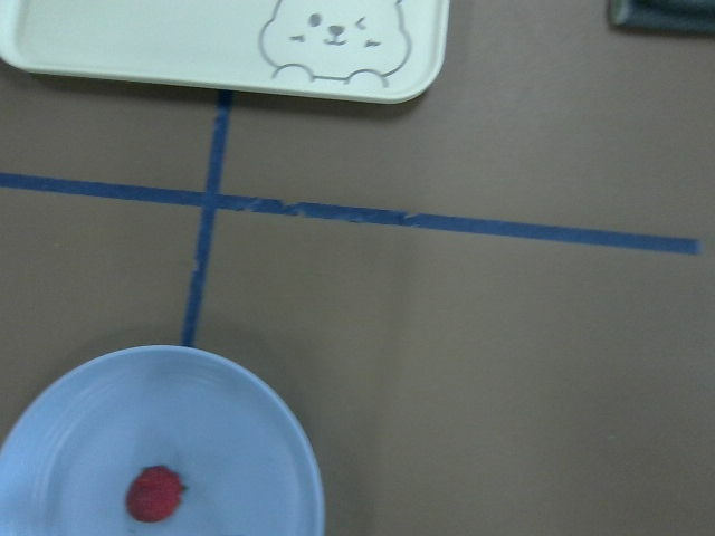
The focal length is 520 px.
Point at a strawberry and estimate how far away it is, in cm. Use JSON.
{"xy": [154, 490], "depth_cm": 30.7}
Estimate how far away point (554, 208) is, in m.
0.342
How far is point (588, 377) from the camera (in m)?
0.329
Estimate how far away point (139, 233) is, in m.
0.345
